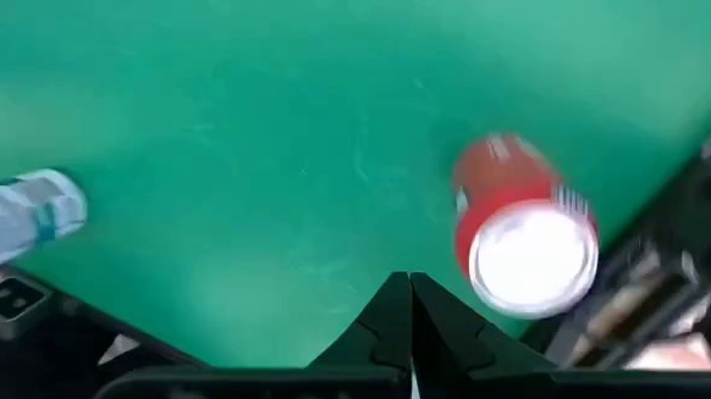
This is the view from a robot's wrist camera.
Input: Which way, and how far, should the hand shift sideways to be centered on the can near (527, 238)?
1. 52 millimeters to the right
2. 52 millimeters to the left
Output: 1. 52 millimeters to the right
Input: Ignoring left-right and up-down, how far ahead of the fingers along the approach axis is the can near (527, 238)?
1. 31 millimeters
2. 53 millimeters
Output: 2. 53 millimeters
